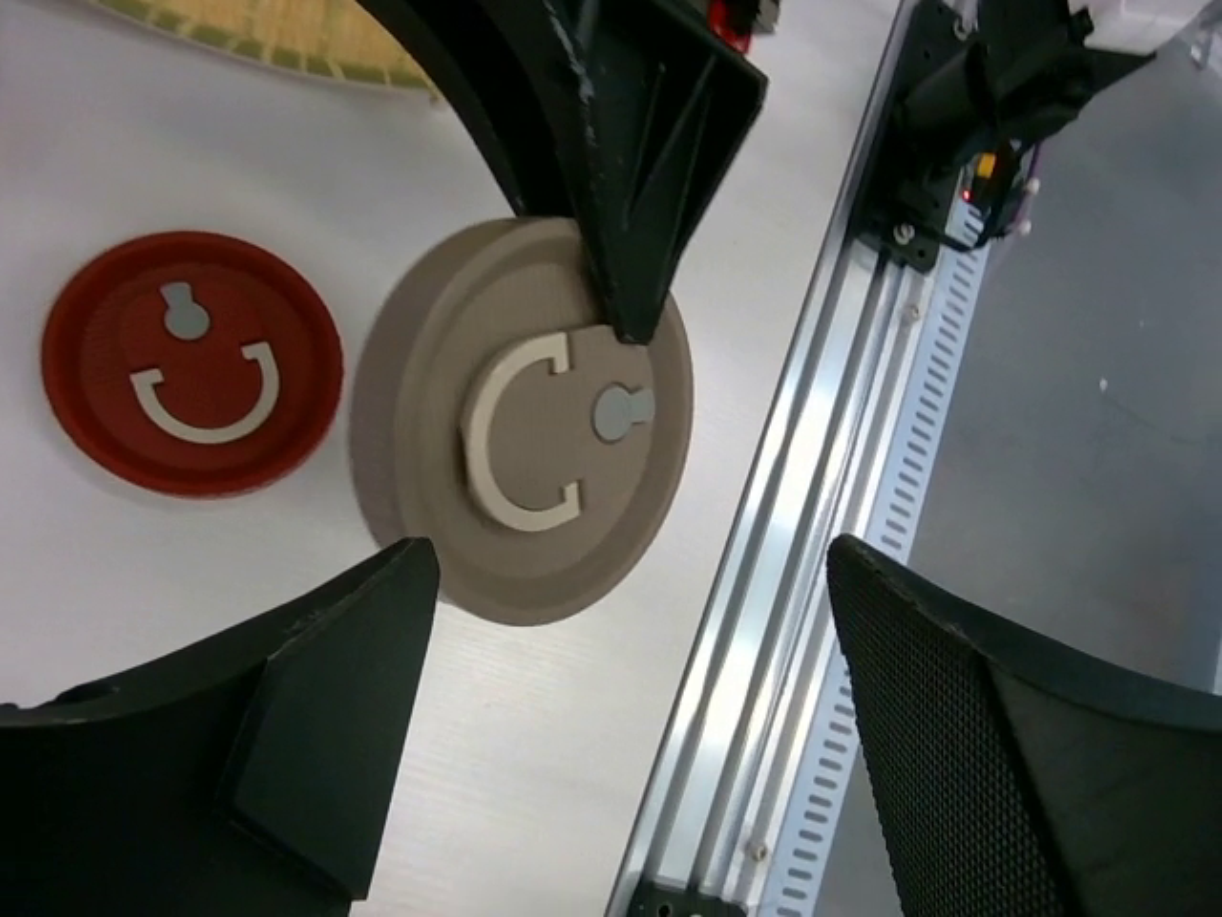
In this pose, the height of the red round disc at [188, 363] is 1.8 centimetres.
